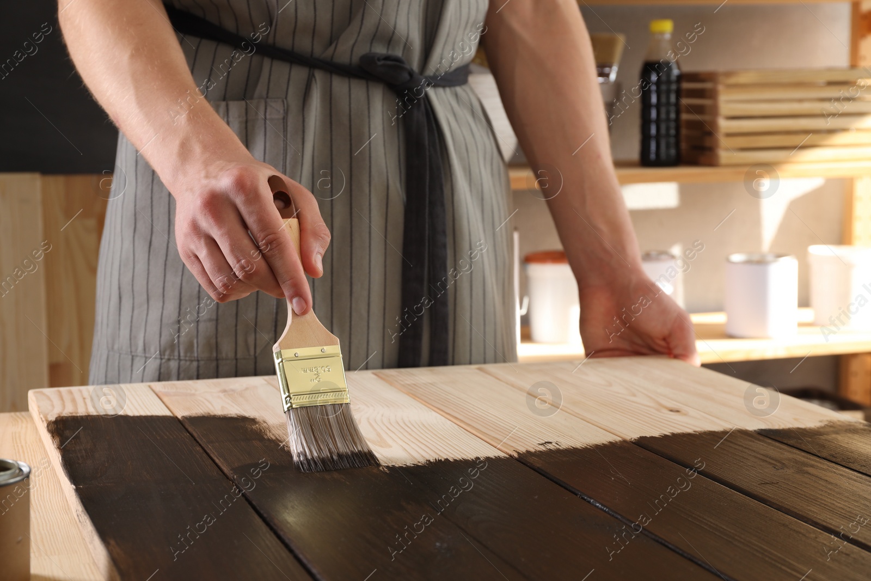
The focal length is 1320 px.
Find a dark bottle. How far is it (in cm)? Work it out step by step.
Pixel: (660, 100)
Edges: (660, 20), (660, 165)
Size in the image = 165 - 20 = 145 px
Physical size ~ 19.9 cm
Depth = focal length * physical size / size in the image = 1320 * 19.9 / 145 = 181.2 cm
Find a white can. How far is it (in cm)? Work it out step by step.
Pixel: (552, 298)
Edges: (544, 252), (560, 342)
Size in the image = sqrt((560 - 544)**2 + (342 - 252)**2) = 91 px
Physical size ~ 12.6 cm
Depth = focal length * physical size / size in the image = 1320 * 12.6 / 91 = 182.8 cm
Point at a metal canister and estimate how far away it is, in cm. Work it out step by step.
Pixel: (761, 295)
Edges: (760, 252), (763, 337)
Size in the image = sqrt((763 - 760)**2 + (337 - 252)**2) = 85 px
Physical size ~ 11.6 cm
Depth = focal length * physical size / size in the image = 1320 * 11.6 / 85 = 180.1 cm
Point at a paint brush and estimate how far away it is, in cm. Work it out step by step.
Pixel: (314, 384)
Edges: (273, 180), (333, 468)
Size in the image = sqrt((333 - 273)**2 + (468 - 180)**2) = 294 px
Physical size ~ 22.7 cm
Depth = focal length * physical size / size in the image = 1320 * 22.7 / 294 = 101.9 cm
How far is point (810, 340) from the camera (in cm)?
181.9
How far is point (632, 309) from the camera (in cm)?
124.6
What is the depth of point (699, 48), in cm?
192.1
